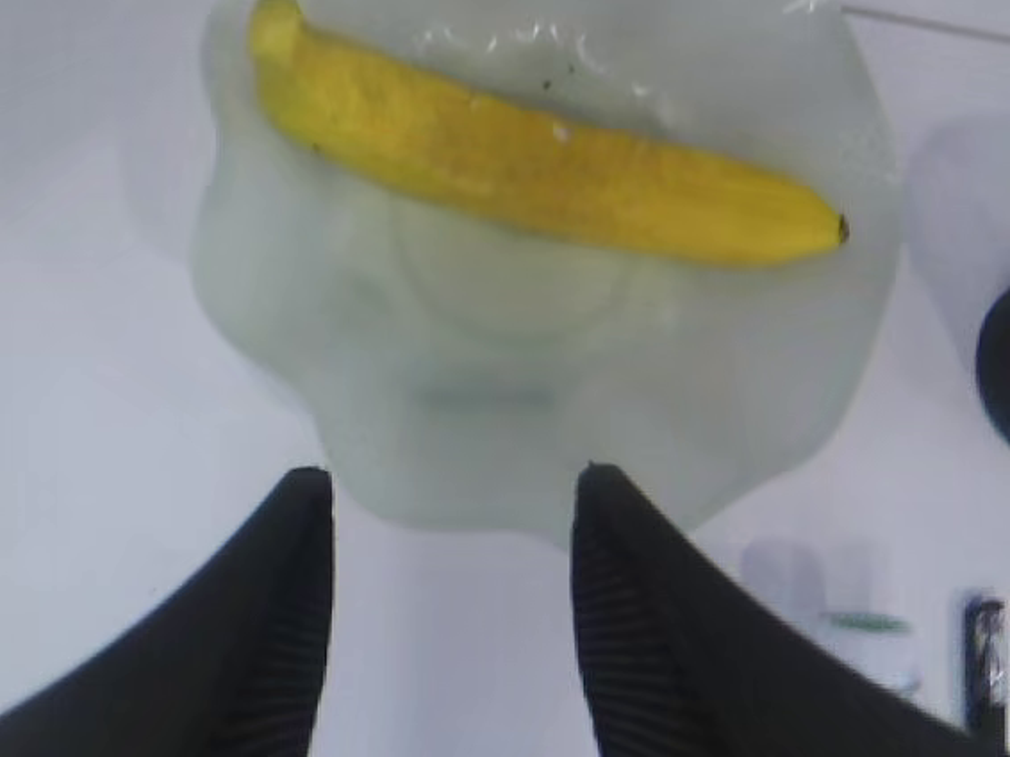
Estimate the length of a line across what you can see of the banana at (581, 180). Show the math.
True size: about 18.9 cm
Opposite edges: (253, 62), (797, 258)
Apparent size = sqrt((797 - 253)^2 + (258 - 62)^2) = 578 px
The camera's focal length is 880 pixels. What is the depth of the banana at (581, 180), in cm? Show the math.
Depth = focal length * true size / apparent size = 880 * 18.9 / 578 = 28.8 cm
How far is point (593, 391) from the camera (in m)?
0.305
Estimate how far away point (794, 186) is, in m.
0.300
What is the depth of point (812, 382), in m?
0.326
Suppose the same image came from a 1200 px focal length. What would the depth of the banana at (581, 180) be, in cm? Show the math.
Depth = focal length * true size / apparent size = 1200 * 18.9 / 578 = 39.2 cm
